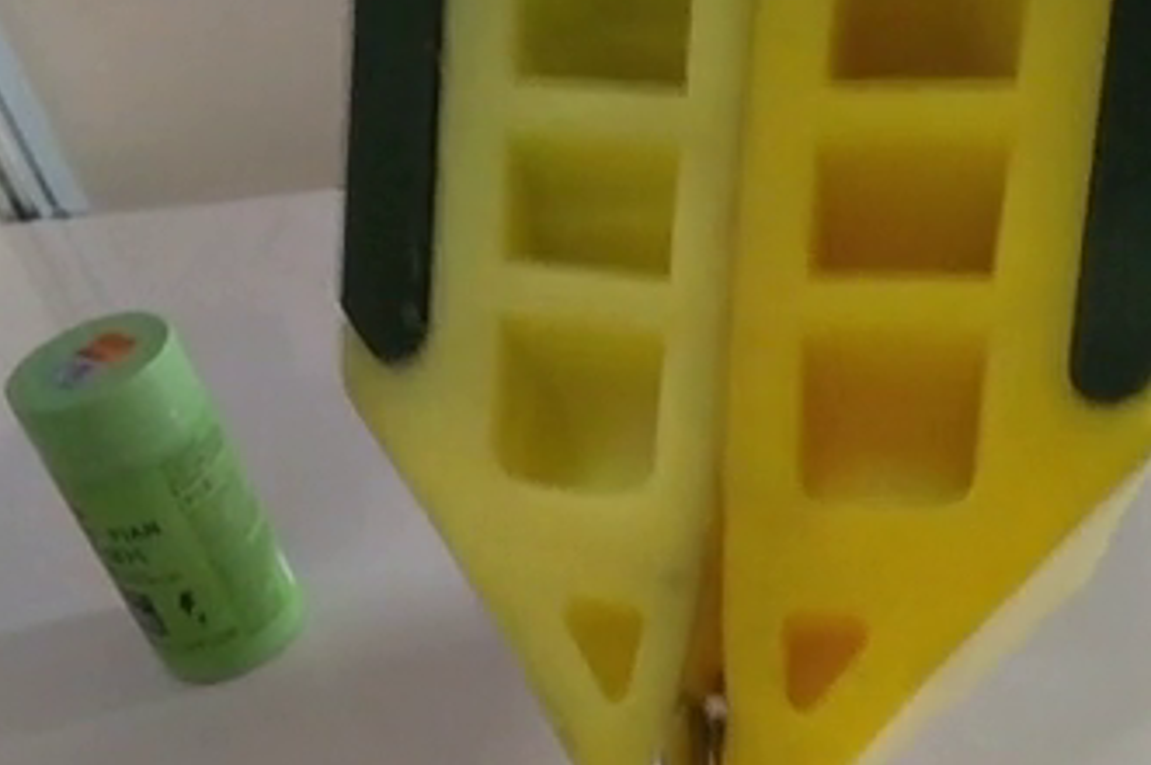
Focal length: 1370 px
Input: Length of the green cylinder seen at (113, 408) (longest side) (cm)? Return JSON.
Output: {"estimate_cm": 11.3}
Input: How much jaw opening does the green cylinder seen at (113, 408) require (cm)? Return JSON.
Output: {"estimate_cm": 4.8}
